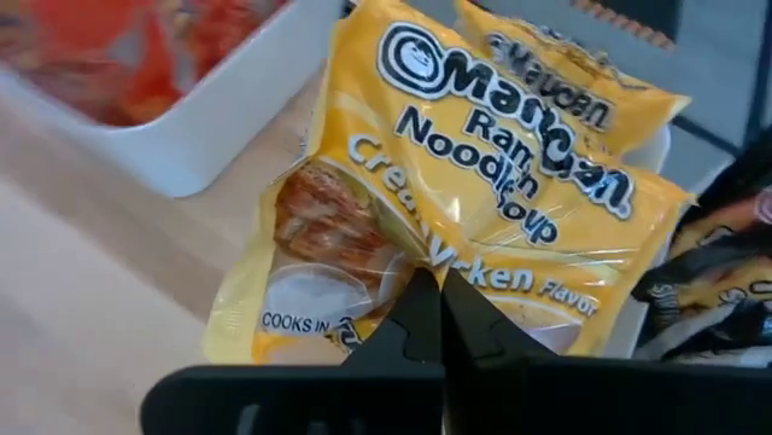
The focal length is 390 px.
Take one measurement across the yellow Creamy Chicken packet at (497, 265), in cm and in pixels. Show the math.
True size ≈ 11.6 cm
Endpoints: (287, 172), (615, 318)
Size in the image = √((615 − 287)² + (318 − 172)²) = 359 px
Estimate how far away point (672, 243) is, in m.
0.22
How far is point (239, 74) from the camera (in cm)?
20.9
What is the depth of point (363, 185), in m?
0.11
